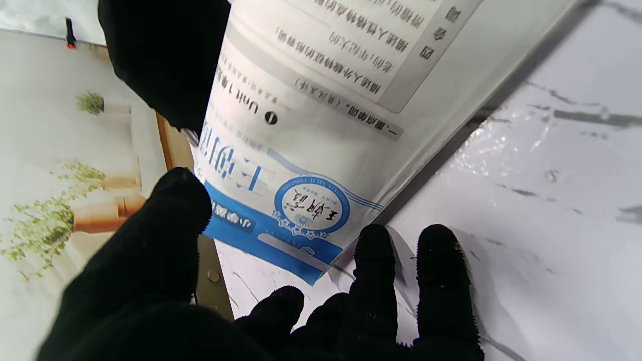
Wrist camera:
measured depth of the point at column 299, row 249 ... 5.6 inches.
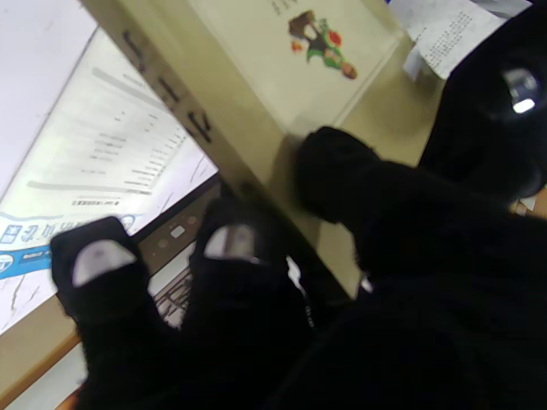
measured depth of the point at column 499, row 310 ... 2.1 inches.
